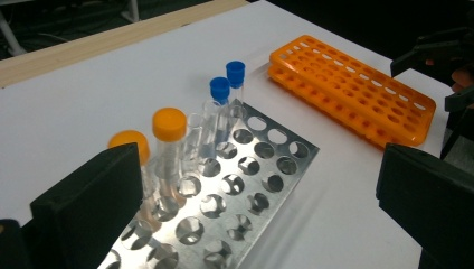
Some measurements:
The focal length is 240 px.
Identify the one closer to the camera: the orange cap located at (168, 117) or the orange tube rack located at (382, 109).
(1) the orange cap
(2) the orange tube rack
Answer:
(1)
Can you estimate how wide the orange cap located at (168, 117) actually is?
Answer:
1.9 centimeters
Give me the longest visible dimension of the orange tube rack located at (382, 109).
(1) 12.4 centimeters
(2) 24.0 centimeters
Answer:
(2)
